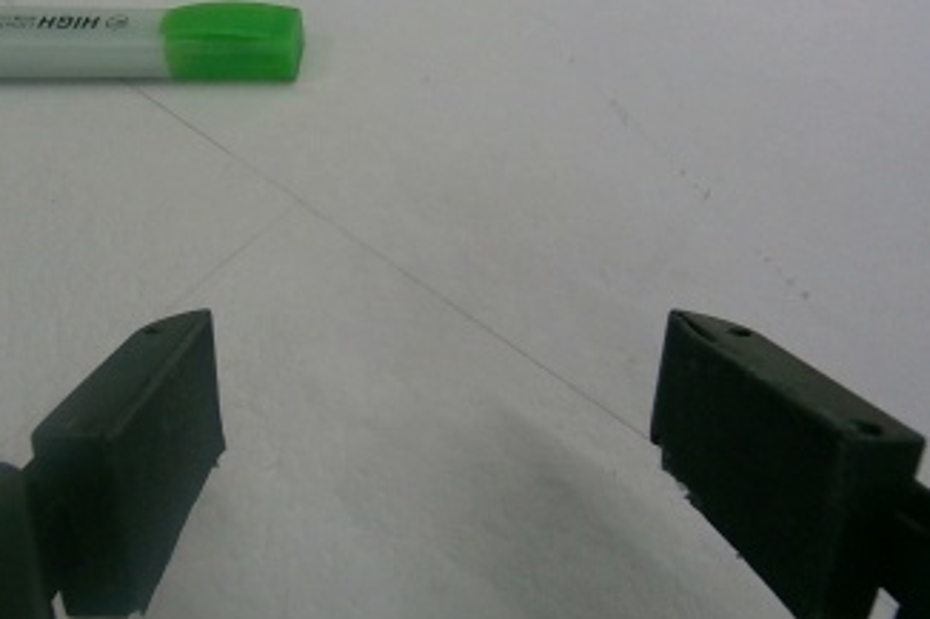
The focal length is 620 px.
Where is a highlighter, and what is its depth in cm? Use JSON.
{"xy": [112, 44], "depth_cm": 18.8}
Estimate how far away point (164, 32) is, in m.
0.19
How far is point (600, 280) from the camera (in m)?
0.15
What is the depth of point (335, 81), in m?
0.20
